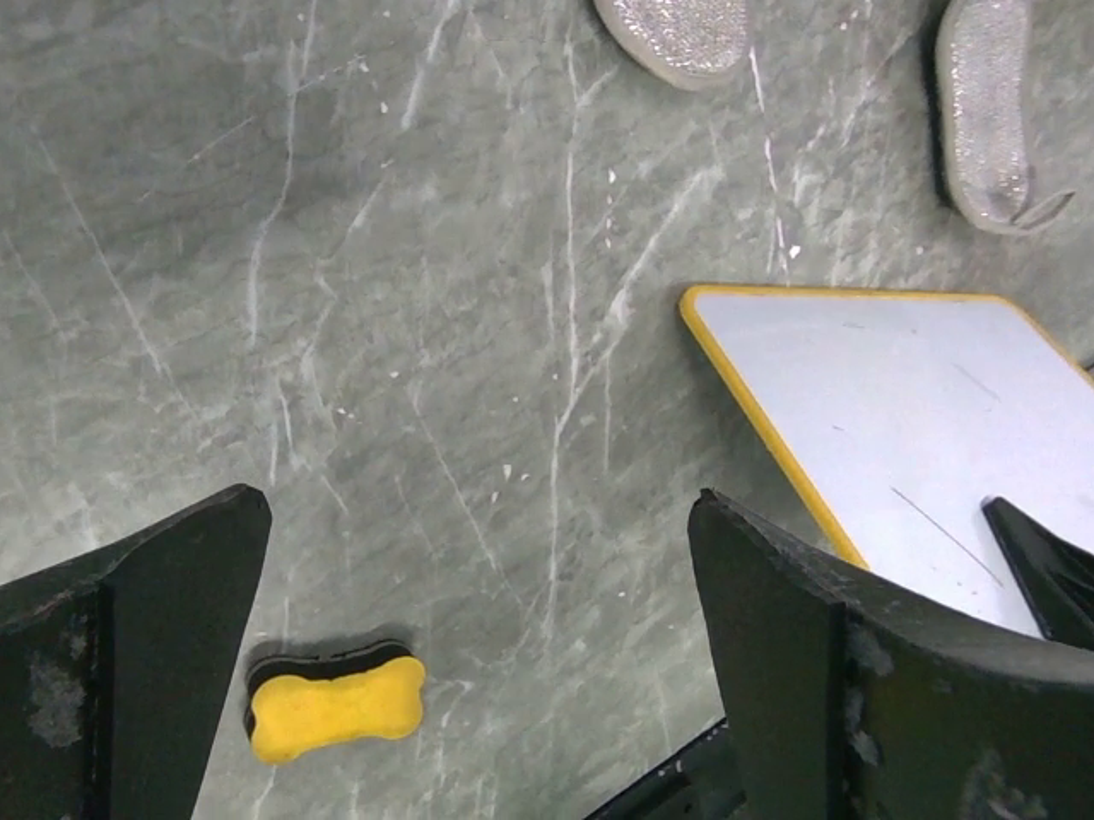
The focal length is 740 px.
> Where the whiteboard seen at (961, 427) is the reference, is the yellow eraser sponge right or left of it in the photo?
Left.
> With respect to the image's vertical axis, is the whiteboard seen at (961, 427) displaced down or up from the yellow eraser sponge?
Up.
> Is the yellow eraser sponge slimmer than 20 mm? (yes/no)
No.
